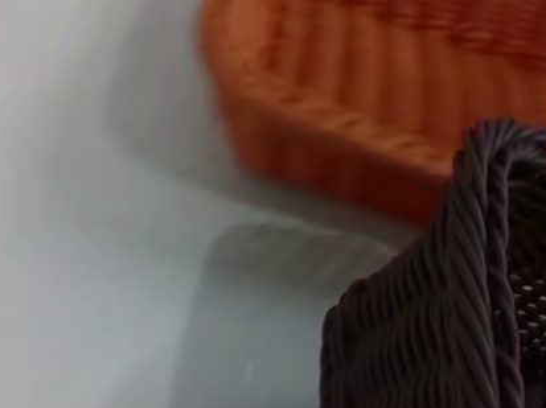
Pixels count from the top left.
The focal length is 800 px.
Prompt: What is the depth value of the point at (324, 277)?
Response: Maybe 15.5 inches.

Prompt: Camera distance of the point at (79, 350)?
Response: Estimated at 13.5 inches.

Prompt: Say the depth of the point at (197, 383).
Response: I'd estimate 13.6 inches.

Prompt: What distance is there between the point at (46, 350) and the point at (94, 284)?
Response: Roughly 1.4 inches in a straight line.

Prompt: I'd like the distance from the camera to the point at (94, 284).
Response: Maybe 14.2 inches.

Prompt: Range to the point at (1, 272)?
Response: Its depth is about 13.9 inches.

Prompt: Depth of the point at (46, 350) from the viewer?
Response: It's 13.3 inches away.

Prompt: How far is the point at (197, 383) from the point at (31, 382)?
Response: Estimated: 2.7 inches.

